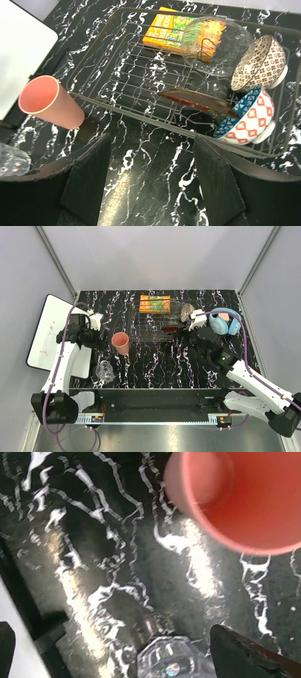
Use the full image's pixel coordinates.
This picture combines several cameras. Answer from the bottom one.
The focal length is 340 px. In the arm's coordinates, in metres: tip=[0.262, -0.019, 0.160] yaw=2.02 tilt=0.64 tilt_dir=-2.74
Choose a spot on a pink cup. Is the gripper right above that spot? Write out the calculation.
Pink cup: pixel (271, 462)
Going straight down, the gripper lands at: (109, 571)
Offset right in the image ≈ 0.104 m
Offset up in the image ≈ 0.084 m
Image right, in the arm's axes = (cos(yaw), sin(yaw)) = (cos(2.02), sin(2.02)) = (-0.434, 0.901)
Image up, in the arm's axes = (-sin(yaw), cos(yaw)) = (-0.901, -0.434)
Move = offset right × image right + offset up × image up = 0.104 × (-0.434, 0.901) + 0.084 × (-0.901, -0.434) = (-0.121, 0.057) m
Goal = tip + move = (0.262, -0.019) + (-0.121, 0.057) = (0.141, 0.038) m
Distance to move = √((-0.121)² + 0.057²) = 0.134 m
Lined up (within 0.02 m)? 0.134 ≥ 0.02, so no
